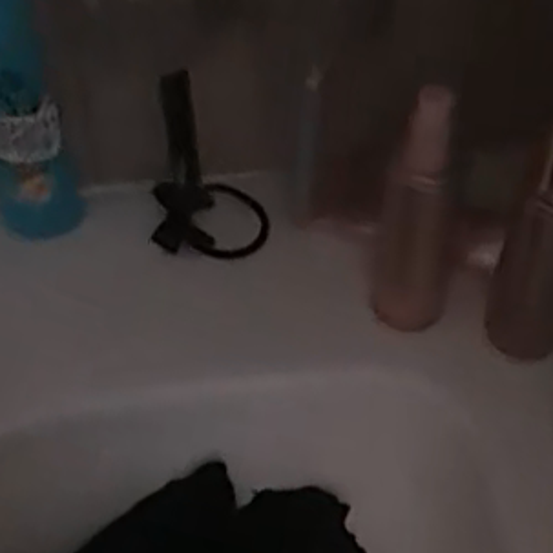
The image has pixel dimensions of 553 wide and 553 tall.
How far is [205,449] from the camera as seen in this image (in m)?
0.61

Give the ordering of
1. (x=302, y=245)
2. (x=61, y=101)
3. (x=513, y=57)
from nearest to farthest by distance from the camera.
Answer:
(x=513, y=57) → (x=61, y=101) → (x=302, y=245)

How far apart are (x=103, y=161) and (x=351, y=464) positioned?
234 mm

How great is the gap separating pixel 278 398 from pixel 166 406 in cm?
6.2

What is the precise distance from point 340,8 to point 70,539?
0.32 meters

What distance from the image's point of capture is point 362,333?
0.61 meters

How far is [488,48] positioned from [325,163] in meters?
0.21

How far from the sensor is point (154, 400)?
0.60 meters

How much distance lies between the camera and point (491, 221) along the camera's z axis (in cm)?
60.7

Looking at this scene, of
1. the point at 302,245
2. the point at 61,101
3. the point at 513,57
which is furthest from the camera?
the point at 302,245

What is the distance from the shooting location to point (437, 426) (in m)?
0.58

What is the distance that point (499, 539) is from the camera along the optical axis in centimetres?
57.5

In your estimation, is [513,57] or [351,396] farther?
[351,396]

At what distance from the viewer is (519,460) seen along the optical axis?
56.8 centimetres

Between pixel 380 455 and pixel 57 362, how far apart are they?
0.625 ft

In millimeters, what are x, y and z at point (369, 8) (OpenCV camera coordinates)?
(43, -123, 481)

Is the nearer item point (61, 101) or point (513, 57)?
point (513, 57)

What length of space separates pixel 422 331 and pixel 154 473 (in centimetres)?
17.1

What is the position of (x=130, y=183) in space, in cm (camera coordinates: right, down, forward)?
(-9.2, -5.9, 67.7)

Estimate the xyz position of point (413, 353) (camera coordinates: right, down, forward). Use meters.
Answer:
(0.078, 0.043, 0.599)

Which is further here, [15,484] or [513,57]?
[15,484]

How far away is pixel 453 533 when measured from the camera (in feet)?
1.94

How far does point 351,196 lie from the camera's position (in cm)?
70.1
